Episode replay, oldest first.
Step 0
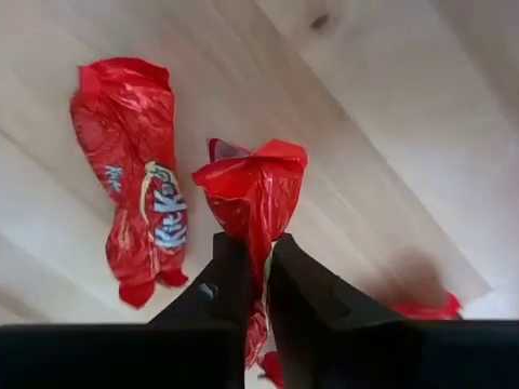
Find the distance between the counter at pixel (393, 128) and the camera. ~4.4 inches
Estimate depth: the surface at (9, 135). ~4.5 inches
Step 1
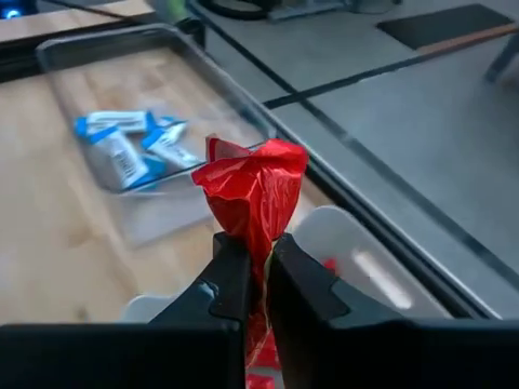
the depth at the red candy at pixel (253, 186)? ~3.7 inches
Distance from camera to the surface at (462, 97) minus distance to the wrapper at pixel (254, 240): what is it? ~92.4 inches
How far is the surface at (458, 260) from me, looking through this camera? ~60.4 inches
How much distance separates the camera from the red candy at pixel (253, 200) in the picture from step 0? ~3.7 inches
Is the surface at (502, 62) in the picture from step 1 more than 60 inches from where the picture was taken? Yep
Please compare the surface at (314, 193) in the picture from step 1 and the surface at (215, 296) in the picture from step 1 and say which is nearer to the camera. The surface at (215, 296) in the picture from step 1
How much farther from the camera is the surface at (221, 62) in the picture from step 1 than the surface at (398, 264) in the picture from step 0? 83.6 inches
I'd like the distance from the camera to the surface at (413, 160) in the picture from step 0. ~4.6 inches
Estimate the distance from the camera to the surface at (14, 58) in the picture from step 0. ~4.0 inches
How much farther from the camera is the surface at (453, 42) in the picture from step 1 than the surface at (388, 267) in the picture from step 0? 113.0 inches
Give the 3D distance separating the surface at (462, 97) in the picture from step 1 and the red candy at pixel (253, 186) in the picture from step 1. ~109.7 inches
